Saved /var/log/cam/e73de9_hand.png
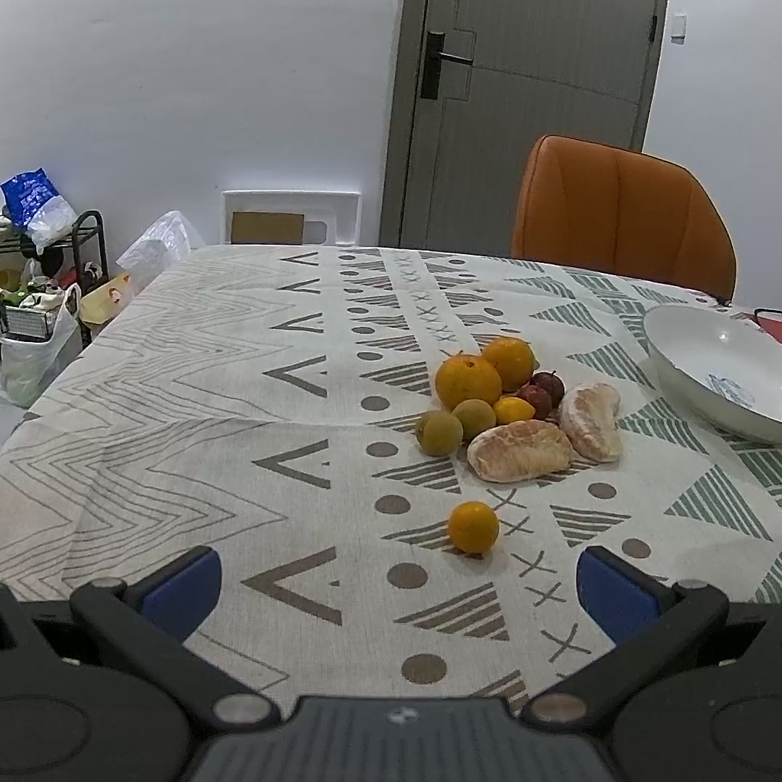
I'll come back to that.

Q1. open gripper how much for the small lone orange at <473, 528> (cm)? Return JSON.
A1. {"result_cm": 2.5}

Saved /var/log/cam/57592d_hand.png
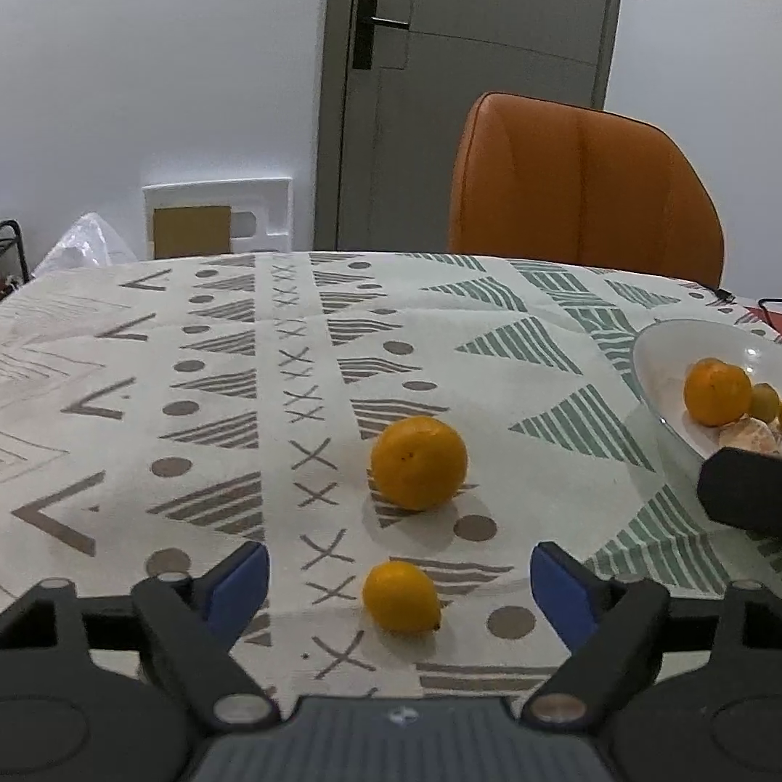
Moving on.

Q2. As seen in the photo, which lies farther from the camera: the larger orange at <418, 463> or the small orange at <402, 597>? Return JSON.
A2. {"result": "larger orange"}

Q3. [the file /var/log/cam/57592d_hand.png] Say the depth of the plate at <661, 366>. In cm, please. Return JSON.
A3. {"result_cm": 30.1}

